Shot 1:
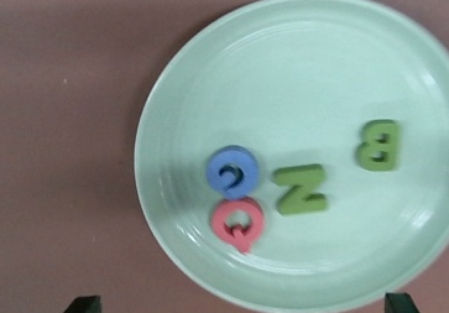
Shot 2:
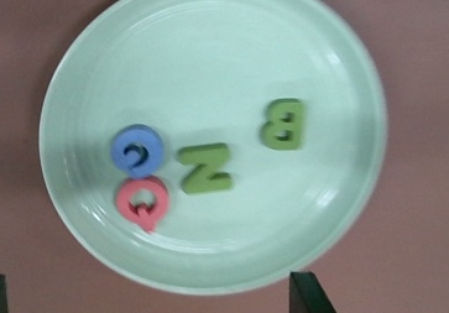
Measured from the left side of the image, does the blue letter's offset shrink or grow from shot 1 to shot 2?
shrink
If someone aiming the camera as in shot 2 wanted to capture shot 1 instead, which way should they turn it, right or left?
left
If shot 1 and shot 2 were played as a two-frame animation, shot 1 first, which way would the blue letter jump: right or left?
left
